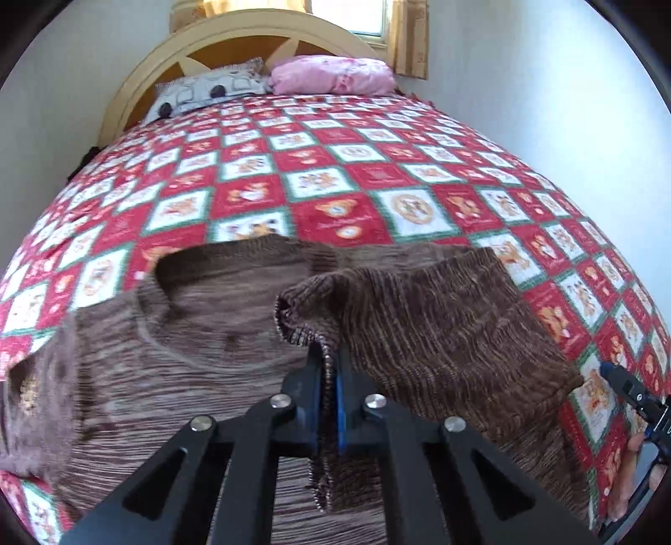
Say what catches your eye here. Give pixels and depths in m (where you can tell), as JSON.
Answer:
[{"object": "brown knit sweater", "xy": [176, 360], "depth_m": 0.156}, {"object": "pink pillow", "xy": [331, 75], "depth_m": 0.827}, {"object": "grey patterned pillow", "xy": [206, 90], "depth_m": 0.803}, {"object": "cream headboard", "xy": [260, 37]}]

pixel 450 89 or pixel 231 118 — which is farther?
pixel 450 89

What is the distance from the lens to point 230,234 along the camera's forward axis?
9.71 inches

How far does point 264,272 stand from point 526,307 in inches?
9.16

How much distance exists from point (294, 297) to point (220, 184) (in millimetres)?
275

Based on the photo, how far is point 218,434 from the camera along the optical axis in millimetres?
61

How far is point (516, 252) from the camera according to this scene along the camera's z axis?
0.249 m

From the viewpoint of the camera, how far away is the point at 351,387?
0.280 feet

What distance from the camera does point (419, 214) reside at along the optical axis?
27.6cm

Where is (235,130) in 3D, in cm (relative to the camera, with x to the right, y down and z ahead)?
(-22.4, -37.8, 51.4)

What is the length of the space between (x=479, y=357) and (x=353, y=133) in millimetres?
487

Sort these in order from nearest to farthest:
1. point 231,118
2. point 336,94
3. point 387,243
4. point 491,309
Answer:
point 491,309, point 387,243, point 231,118, point 336,94

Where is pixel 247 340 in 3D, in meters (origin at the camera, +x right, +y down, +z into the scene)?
(-0.056, 0.039, 0.171)

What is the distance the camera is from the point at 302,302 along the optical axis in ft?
0.425

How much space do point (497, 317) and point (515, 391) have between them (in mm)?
63

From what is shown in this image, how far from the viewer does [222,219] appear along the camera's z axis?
0.858 feet

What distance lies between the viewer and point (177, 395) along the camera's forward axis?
0.460ft

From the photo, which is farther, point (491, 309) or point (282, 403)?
point (491, 309)
